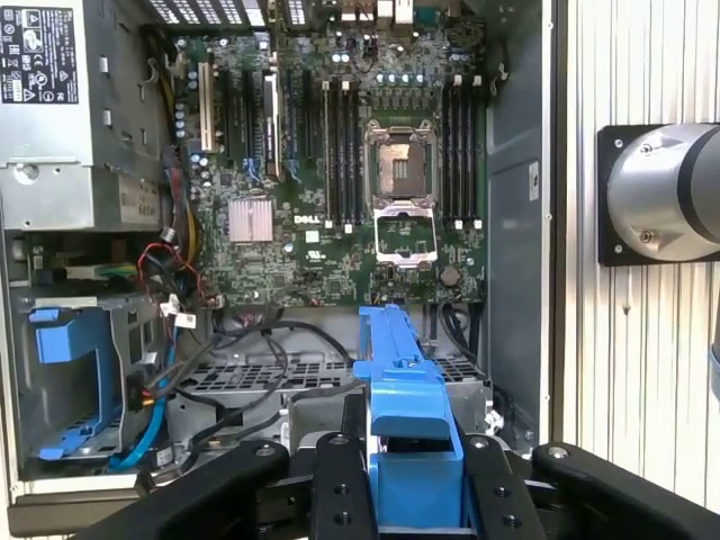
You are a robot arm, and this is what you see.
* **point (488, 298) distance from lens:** 47.6 cm
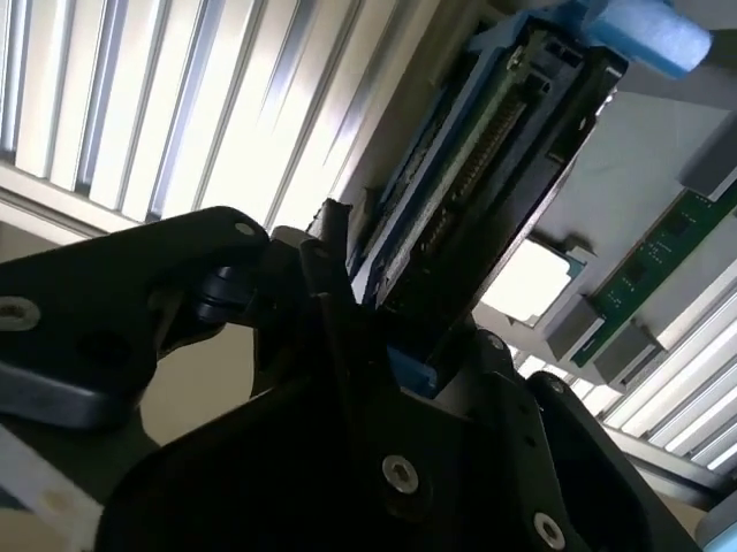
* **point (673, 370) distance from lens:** 29.4 cm
